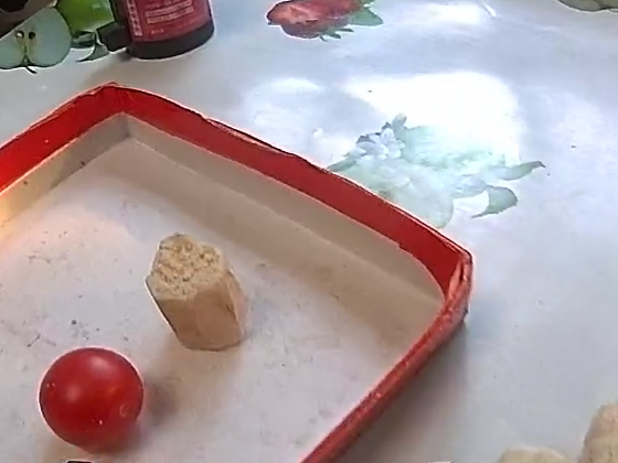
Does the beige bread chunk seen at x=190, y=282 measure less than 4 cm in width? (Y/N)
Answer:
Y
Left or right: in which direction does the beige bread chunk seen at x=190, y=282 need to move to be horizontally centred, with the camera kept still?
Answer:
right
